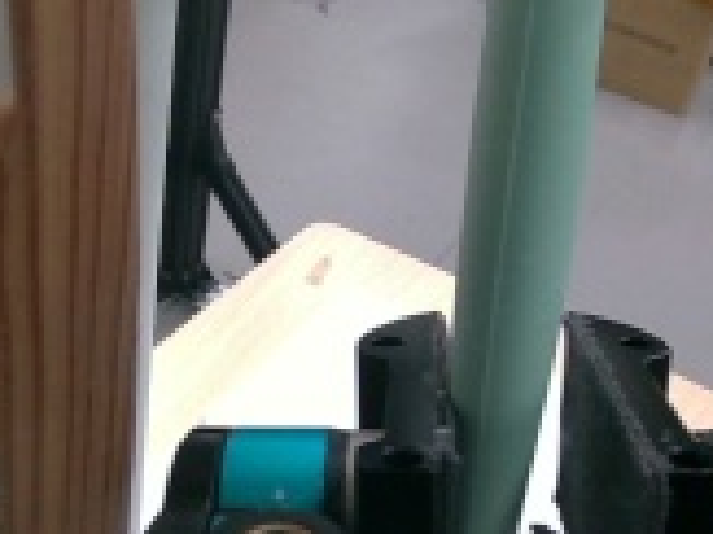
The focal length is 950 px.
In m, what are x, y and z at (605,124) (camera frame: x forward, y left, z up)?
(2.793, -0.735, 0.413)

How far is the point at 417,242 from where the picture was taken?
6.778 ft

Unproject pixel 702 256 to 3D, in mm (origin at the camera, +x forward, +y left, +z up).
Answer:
(2235, -828, 24)

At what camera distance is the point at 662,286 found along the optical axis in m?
2.088

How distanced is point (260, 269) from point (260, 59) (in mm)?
2026

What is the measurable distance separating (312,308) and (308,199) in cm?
142.4

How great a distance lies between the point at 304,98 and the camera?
2.562 metres

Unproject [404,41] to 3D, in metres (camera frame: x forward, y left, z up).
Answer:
(3.041, -0.156, 0.698)

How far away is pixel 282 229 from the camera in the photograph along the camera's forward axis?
200.8 cm

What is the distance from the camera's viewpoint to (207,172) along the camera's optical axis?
1.580 metres

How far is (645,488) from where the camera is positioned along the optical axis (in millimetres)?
78

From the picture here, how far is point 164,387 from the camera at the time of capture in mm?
624

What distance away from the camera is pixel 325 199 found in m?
2.149

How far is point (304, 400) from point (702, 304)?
1.637m

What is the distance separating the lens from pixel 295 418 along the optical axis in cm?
61.9

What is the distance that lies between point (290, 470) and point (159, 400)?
1.793 ft
